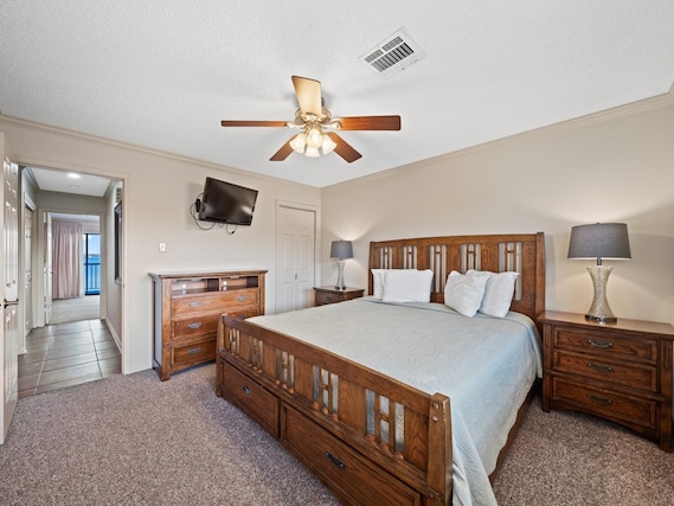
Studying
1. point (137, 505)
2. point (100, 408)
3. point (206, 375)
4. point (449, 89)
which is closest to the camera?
point (137, 505)

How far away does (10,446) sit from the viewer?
1966 millimetres

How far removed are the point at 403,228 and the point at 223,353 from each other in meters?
2.62

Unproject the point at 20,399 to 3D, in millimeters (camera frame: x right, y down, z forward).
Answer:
(-2786, 1294, 2582)

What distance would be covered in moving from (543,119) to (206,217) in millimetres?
3583

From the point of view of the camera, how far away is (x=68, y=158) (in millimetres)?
2813

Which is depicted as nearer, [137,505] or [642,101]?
[137,505]

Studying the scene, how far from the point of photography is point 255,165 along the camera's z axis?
12.6 feet

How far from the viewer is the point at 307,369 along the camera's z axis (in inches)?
68.1

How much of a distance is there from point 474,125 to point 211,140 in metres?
2.60

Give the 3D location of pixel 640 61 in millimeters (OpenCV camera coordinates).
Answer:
(1899, -1201, 1789)

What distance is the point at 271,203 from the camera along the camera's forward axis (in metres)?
4.44

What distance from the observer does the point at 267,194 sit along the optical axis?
4.39 meters

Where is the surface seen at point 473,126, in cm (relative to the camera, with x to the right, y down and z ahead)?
(126, -117, 266)

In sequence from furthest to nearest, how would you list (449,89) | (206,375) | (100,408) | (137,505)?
(206,375), (100,408), (449,89), (137,505)

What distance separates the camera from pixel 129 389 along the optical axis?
2.80 metres

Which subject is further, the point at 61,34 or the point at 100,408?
the point at 100,408

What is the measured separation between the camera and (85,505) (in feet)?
4.99

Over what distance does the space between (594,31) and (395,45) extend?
106cm

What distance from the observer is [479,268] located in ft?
10.2

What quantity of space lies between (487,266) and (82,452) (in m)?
3.65

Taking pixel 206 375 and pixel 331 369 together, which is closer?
pixel 331 369

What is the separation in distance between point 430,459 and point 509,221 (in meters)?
2.61
